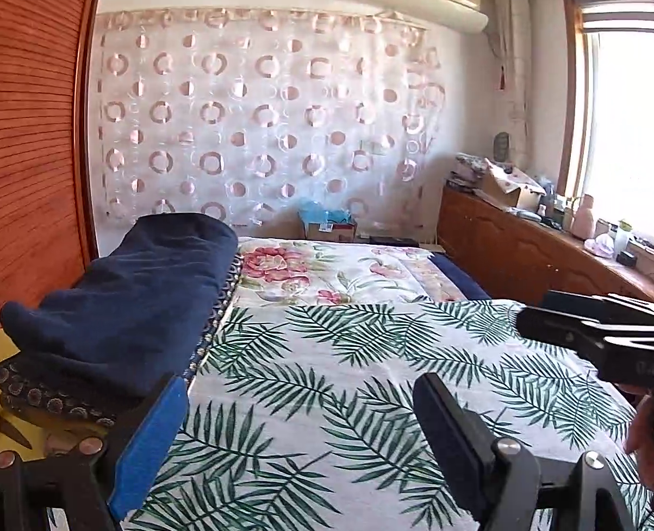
distance between the circle-patterned curtain at (265, 128) and the folded navy garment at (129, 302) ... 1.8m
d(the bed at (352, 389), the surface at (434, 59)) ... 2.3m
closer: the folded navy garment at (129, 302) or the circle-patterned curtain at (265, 128) ... The folded navy garment
the surface at (434, 59) camera distance ... 1.9m
